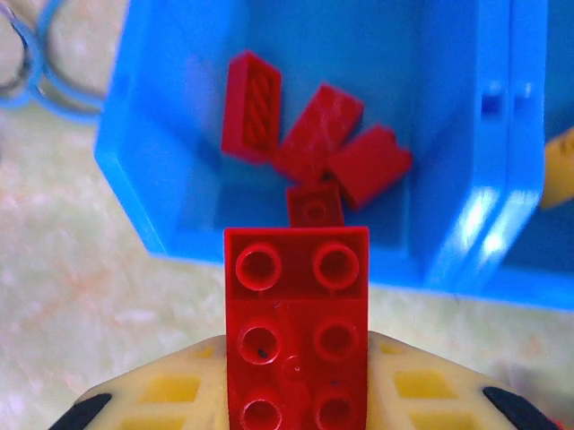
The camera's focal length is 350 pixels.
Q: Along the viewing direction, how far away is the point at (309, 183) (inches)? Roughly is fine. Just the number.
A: 8
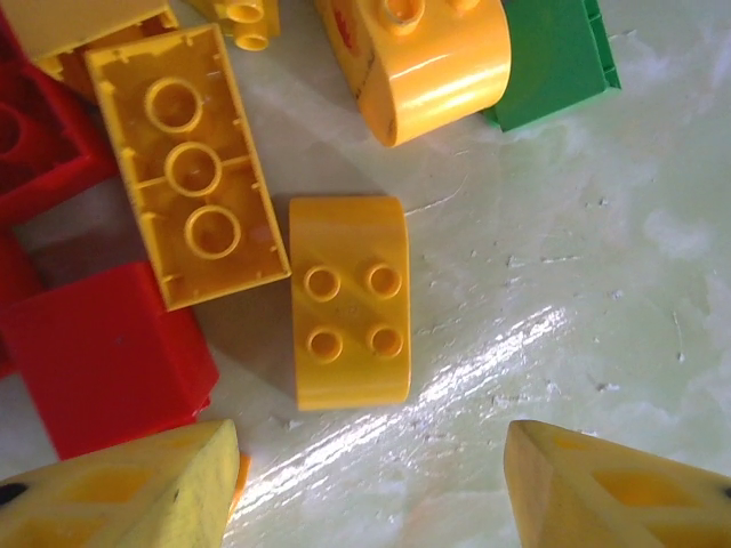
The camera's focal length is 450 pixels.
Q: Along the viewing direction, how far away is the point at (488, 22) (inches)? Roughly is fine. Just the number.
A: 4
